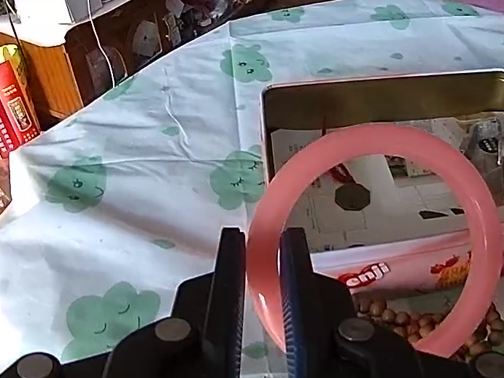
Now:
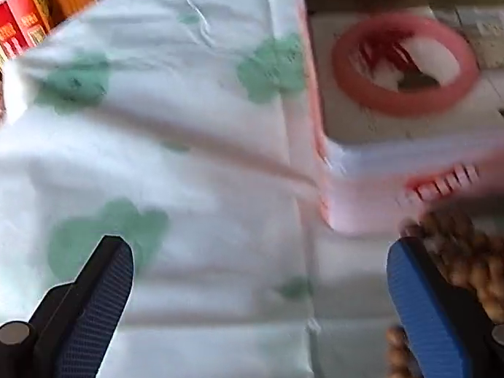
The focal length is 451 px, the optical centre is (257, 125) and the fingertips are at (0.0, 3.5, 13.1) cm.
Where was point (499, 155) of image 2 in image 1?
[409, 254]
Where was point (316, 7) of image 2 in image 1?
[274, 125]
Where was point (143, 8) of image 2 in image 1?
[130, 116]
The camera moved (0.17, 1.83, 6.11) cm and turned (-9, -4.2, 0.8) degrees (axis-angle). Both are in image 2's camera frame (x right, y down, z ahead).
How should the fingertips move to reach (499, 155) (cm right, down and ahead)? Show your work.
In image 1: (409, 254)
Lens distortion: too large to triangulate
Depth by eye ≈ 13.7 cm
Right of the camera ≈ 8.2 cm
Down from the camera ≈ 1.0 cm
Offset = (right, down, depth) - fingertips = (8.2, 1.0, 13.7) - (0.0, 3.5, 13.1) = (8.2, -2.5, 0.6) cm
Between the fingers? no
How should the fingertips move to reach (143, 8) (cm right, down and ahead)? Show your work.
In image 1: (130, 116)
Lens distortion: too large to triangulate
Depth by eye ≈ 30.0 cm
Right of the camera ≈ -8.0 cm
Down from the camera ≈ -8.2 cm
Offset = (right, down, depth) - fingertips = (-8.0, -8.2, 30.0) - (0.0, 3.5, 13.1) = (-8.0, -11.7, 16.9) cm
Between the fingers? no
